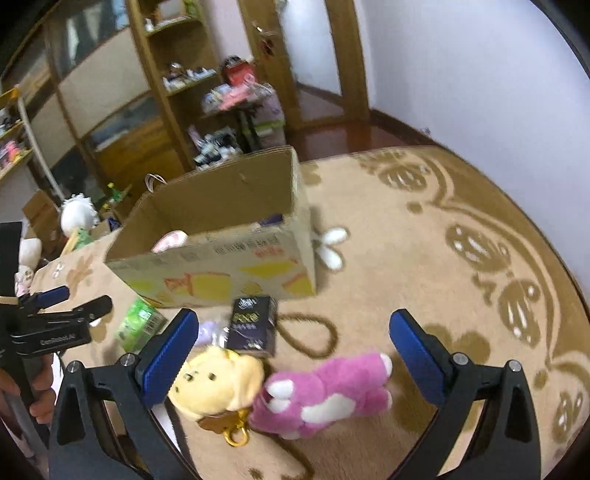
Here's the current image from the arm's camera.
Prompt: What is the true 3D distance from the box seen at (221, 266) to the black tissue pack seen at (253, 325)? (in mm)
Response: 66 mm.

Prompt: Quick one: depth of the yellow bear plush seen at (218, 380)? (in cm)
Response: 16.0 cm.

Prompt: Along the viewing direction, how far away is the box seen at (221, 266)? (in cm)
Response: 20.1 cm.

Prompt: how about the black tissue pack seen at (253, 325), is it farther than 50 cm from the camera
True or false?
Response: False.

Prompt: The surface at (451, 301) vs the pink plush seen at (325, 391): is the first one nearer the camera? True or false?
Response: False.

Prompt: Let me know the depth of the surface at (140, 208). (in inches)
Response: 11.1 in.

